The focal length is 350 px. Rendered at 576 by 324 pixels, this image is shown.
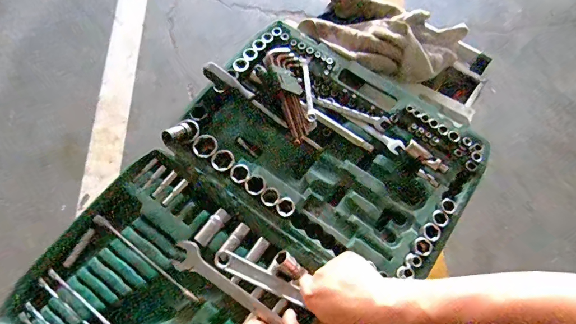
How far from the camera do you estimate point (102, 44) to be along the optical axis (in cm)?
179.4

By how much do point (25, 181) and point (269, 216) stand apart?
1500 millimetres

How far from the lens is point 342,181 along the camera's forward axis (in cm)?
54.6

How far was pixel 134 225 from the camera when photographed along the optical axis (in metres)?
0.519

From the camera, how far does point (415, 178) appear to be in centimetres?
54.3

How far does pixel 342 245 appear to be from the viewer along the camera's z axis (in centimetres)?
51.6

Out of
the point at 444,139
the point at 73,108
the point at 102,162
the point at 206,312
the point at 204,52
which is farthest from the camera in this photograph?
the point at 73,108

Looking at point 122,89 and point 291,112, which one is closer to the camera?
point 291,112

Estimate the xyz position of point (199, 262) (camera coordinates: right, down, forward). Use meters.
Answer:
(-0.122, 0.139, 0.492)

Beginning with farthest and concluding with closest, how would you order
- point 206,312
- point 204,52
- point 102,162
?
point 204,52 > point 102,162 > point 206,312

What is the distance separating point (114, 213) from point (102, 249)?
52 mm

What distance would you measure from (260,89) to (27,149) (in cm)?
151.6

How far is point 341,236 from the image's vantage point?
0.521 metres

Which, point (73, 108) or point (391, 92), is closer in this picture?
point (391, 92)

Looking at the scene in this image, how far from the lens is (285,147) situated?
1.847 feet

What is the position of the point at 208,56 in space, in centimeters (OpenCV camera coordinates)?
(-35.0, -46.1, 155.6)

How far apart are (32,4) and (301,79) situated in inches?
64.73

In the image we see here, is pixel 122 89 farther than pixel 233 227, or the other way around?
pixel 122 89

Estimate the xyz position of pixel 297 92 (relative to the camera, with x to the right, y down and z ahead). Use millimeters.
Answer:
(16, -112, 571)

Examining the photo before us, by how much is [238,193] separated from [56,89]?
1.591 m

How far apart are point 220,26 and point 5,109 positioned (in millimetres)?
995

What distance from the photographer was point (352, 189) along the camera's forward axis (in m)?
0.541

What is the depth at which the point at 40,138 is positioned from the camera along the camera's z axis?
1.636 metres
